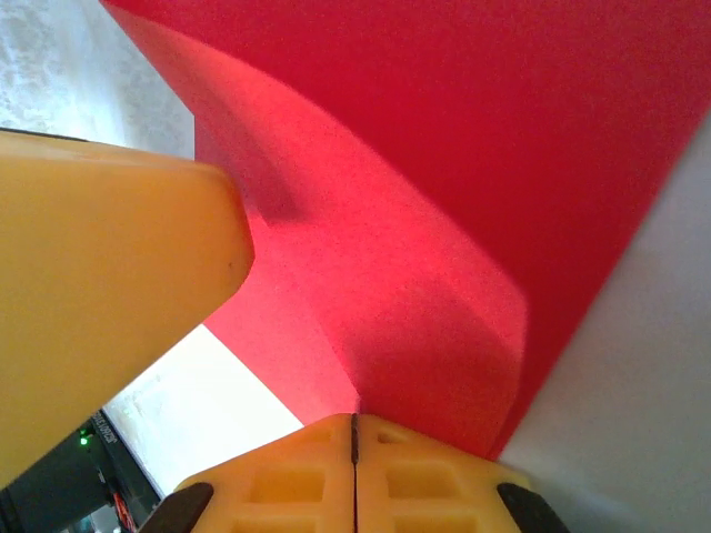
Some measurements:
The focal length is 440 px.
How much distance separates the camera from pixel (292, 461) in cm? 7.0
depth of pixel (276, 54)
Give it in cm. 7.3
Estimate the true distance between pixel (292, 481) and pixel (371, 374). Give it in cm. 2.4
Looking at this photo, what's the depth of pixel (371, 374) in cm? 8.4
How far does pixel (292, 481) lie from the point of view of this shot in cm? 7.0
